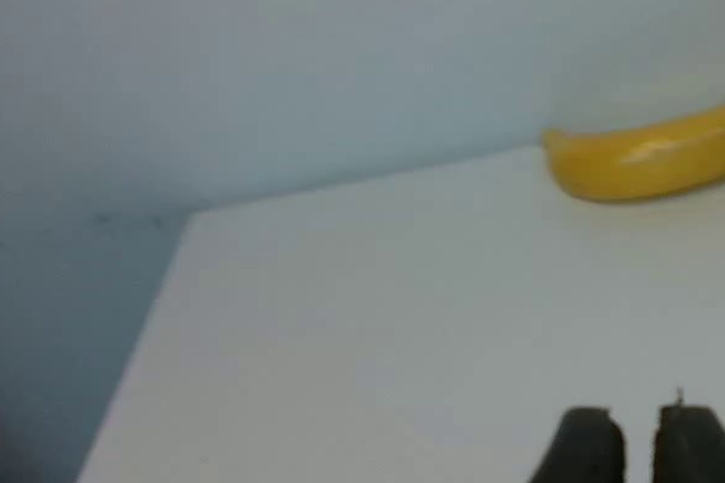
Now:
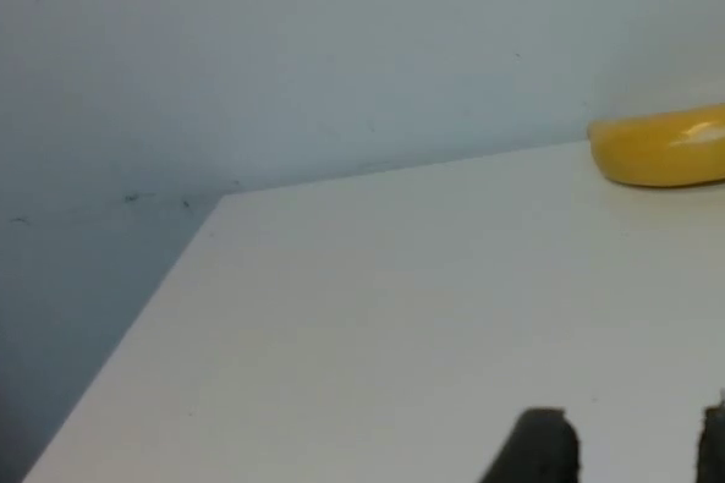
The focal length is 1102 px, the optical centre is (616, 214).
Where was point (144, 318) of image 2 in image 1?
[138, 357]
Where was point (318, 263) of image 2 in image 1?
[297, 291]
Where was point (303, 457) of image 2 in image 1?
out of view
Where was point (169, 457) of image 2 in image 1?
out of view
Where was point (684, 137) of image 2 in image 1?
[635, 155]
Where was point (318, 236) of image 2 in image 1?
[293, 260]
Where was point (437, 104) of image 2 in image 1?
[394, 121]
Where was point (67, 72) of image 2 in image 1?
[28, 113]
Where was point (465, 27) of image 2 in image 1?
[416, 50]
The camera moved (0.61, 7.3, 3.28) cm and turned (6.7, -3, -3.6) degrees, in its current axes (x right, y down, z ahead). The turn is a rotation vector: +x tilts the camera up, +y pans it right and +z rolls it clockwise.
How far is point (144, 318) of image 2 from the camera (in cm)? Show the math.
In image 1: (138, 357)
Lens distortion: small
Corrected for the turn = (138, 357) rotated by (-6.7, 3, 3.6) degrees = (184, 457)
Shift in y = 457 − 318 = 139 px
Pixels from centre = 457 − 214 = 243 px
Depth = (focal length × move down − pixels from centre × move ahead) ÷ shift = (1102 × 7.3 − 243 × 3.28) ÷ 139 = (8044.6 − 797.04) ÷ 139 = 7247.56 ÷ 139 = 52.1 cm
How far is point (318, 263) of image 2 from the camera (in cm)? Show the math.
In image 1: (297, 291)
Lens distortion: small
Corrected for the turn = (297, 291) rotated by (-6.7, 3, 3.6) degrees = (346, 402)
Shift in y = 402 − 263 = 139 px
Pixels from centre = 402 − 214 = 188 px
Depth = (focal length × move down − pixels from centre × move ahead) ÷ shift = (1102 × 7.3 − 188 × 3.28) ÷ 139 = (8044.6 − 616.64) ÷ 139 = 7427.96 ÷ 139 = 53.4 cm
